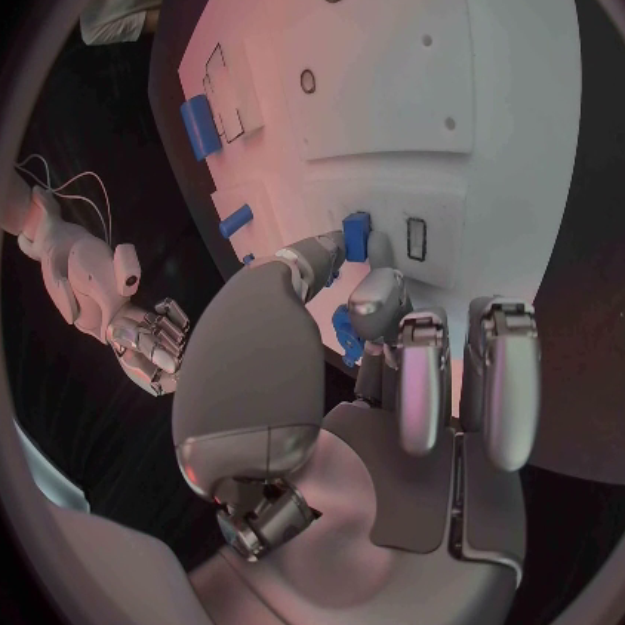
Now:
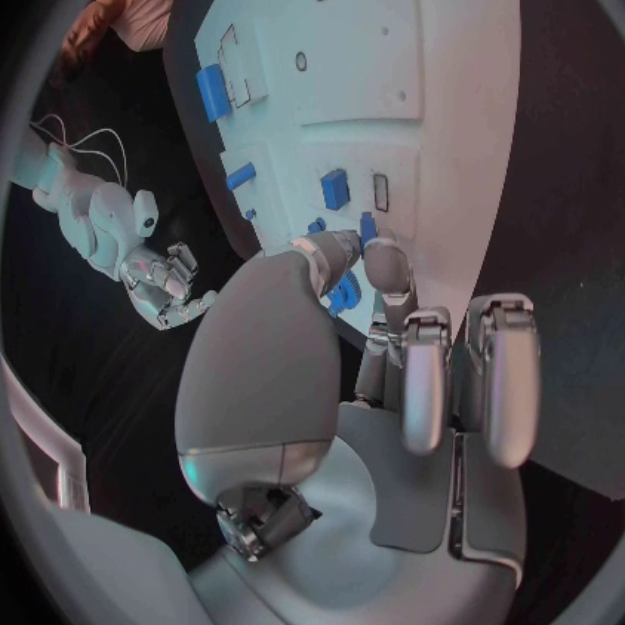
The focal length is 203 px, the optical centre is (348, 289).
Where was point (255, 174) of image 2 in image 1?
[252, 217]
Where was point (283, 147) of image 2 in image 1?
[285, 186]
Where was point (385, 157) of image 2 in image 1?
[424, 199]
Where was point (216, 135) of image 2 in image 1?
[206, 174]
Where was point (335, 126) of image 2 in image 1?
[354, 160]
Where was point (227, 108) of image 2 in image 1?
[216, 144]
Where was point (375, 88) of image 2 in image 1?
[413, 112]
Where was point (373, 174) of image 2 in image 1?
[407, 217]
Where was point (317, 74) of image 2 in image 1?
[330, 97]
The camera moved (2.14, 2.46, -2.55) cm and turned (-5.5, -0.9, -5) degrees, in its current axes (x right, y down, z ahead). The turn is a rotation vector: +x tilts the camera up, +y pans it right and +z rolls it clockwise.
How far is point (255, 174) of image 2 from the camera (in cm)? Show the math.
In image 1: (252, 217)
Lens distortion: too large to triangulate
Estimated depth ~ 22.3 cm
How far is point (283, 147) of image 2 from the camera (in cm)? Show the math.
In image 1: (285, 186)
Lens distortion: too large to triangulate
Estimated depth ~ 18.4 cm
